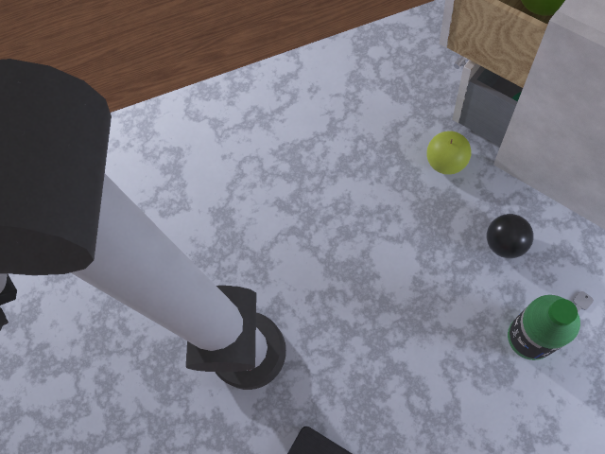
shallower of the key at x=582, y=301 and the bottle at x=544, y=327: the bottle
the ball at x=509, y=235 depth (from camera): 847 millimeters
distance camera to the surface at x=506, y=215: 870 millimeters
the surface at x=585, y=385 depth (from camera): 824 millimeters
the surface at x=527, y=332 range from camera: 759 millimeters
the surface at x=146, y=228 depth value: 423 millimeters
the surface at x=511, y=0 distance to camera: 850 millimeters
